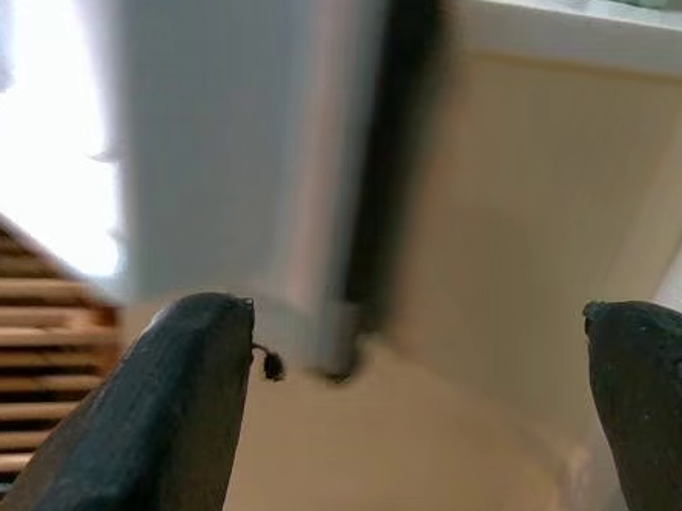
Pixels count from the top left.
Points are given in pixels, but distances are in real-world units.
point-to-point distance the point at (20, 16)–the point at (209, 306):
34cm
point-to-point distance the point at (203, 300)–the point at (31, 126):
31cm
point-to-point distance the point at (188, 412)–the point at (659, 250):
65cm
nearest pick (the point at (203, 300), the point at (31, 126)):
the point at (203, 300)
the point at (182, 430)-the point at (20, 16) closer to camera:
the point at (182, 430)
more remote of the point at (209, 306) and the point at (659, 250):
the point at (659, 250)
sensor-to-point at (188, 412) distance:
7cm
